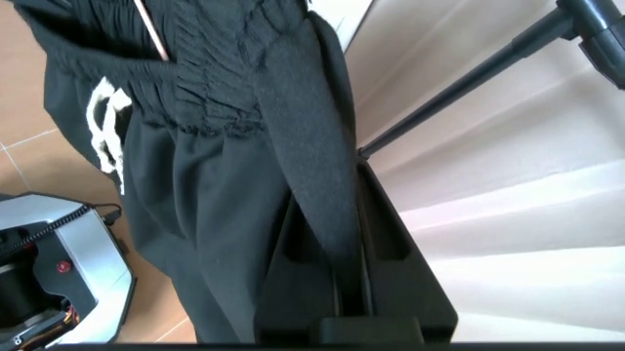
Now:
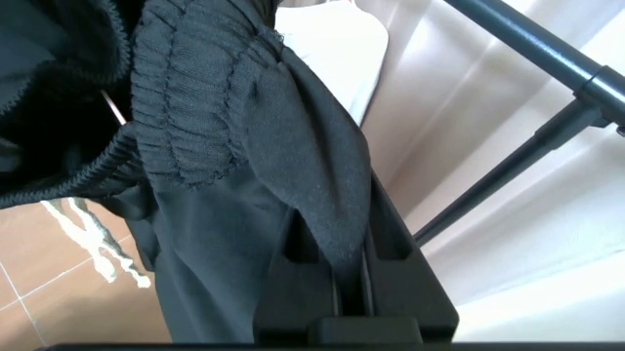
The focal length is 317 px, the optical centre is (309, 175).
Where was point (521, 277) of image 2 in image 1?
[471, 190]
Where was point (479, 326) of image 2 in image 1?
[426, 230]
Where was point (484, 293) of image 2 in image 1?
[436, 201]
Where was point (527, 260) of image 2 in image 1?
[480, 176]
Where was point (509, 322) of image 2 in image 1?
[450, 228]
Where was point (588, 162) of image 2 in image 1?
[559, 92]
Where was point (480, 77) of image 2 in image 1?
out of view
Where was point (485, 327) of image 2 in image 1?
[430, 231]
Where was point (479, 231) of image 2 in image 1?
[446, 147]
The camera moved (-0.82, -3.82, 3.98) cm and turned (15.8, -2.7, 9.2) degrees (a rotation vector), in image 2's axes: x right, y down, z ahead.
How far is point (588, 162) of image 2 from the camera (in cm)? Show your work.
Same point in image 1: (559, 92)
Lens distortion: small
With the camera's turn undone = (559, 92) rotated by (-15.8, 2.7, -9.2) degrees = (561, 140)
Shift in x = 561 − 588 = -27 px
Pixels from centre = 561 − 309 = 252 px
Depth = (focal length × move right − pixels from centre × move ahead) ÷ shift = (317 × (-0.82) − 252 × 3.98) ÷ (-27) = (-259.94 − 1002.96) ÷ (-27) = -1262.9 ÷ (-27) = 46.8 cm
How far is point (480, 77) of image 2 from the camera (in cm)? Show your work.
Same point in image 1: out of view, so can't triangulate
Depth ≈ 50.6 cm
